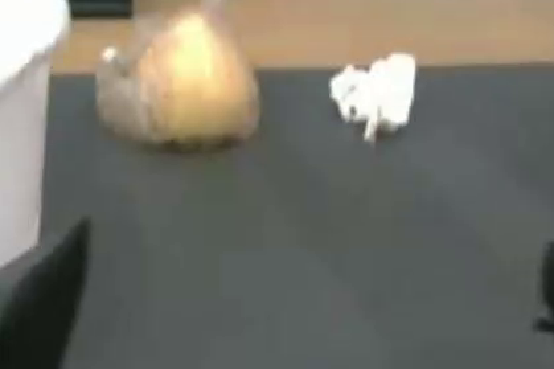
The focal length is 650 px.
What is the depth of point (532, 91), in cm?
54.3
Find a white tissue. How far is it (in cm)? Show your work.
Position in the image: (377, 97)
Opposite edges: (339, 109), (414, 88)
Span in pixels = sqrt((414 - 339)^2 + (109 - 88)^2) = 78 px
Actual span: about 5.4 cm
Distance from the camera = focal length * actual span / span in pixels = 650 * 5.4 / 78 = 45.0 cm
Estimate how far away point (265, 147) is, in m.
0.42
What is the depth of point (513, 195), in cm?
38.8
